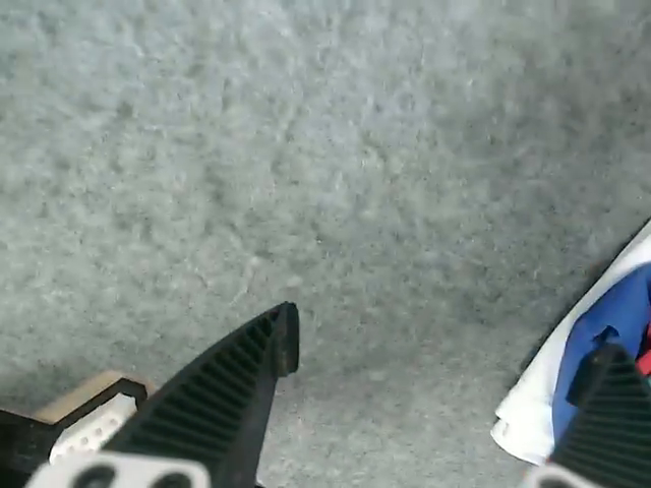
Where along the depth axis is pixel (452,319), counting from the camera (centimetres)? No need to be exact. Its depth is about 25 cm.
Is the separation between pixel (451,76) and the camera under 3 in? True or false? false
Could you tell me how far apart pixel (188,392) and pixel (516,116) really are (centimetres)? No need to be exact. Straight line: 18 cm.
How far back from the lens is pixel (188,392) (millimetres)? I'd say 92 mm.
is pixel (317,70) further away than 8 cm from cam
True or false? true
